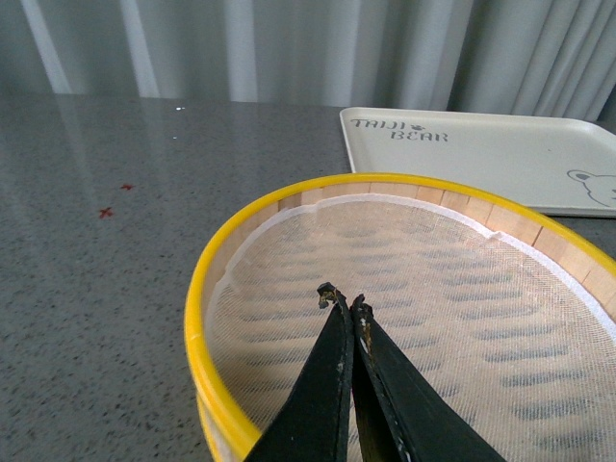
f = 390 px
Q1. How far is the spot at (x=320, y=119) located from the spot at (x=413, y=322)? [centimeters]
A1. About 43.7 centimeters apart.

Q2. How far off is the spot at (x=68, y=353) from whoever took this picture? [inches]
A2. Close to 8.4 inches.

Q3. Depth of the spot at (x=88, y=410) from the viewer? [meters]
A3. I'd say 0.187 meters.

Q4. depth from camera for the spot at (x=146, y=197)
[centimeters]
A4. 36.1 centimeters.

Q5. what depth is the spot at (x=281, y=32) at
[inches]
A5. 22.4 inches from the camera.

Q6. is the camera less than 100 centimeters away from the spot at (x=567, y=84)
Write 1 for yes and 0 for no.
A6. 1

